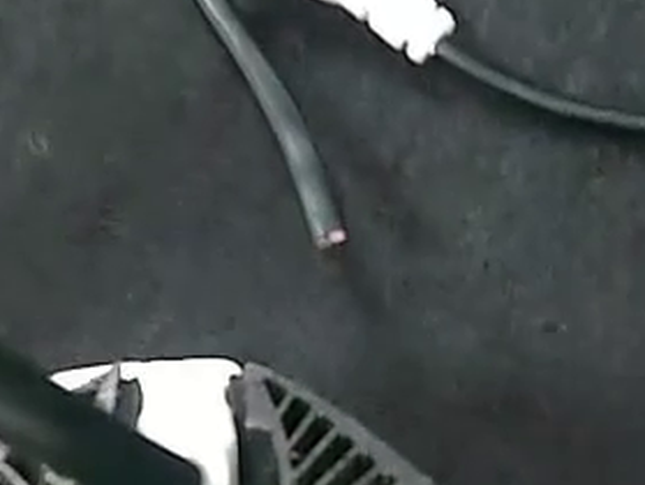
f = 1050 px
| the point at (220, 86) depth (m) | 0.17 |
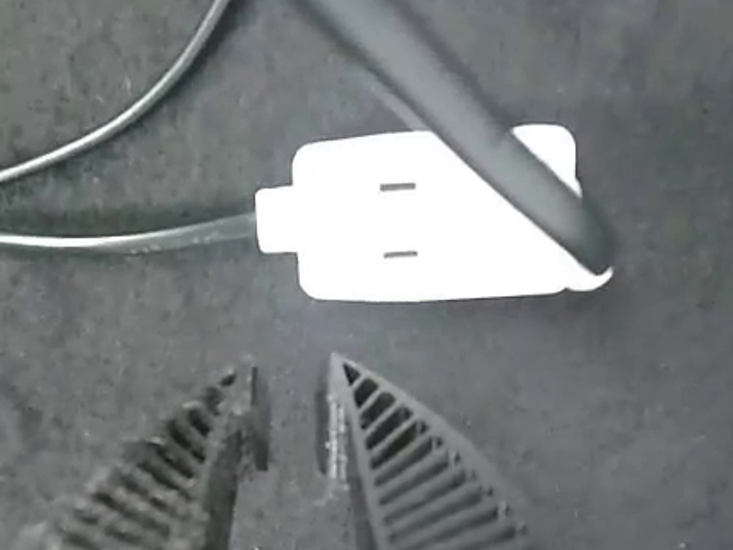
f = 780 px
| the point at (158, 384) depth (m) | 0.16 |
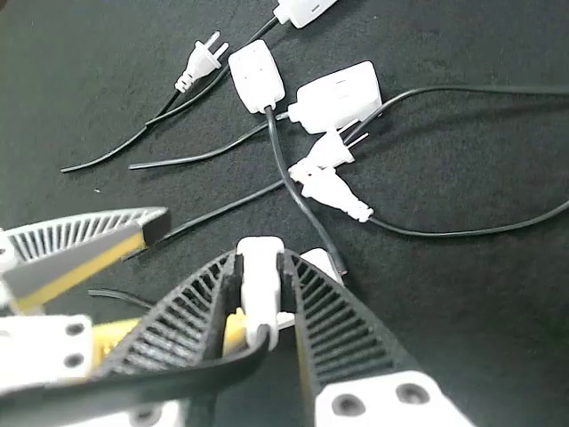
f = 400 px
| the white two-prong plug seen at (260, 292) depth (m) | 0.12 |
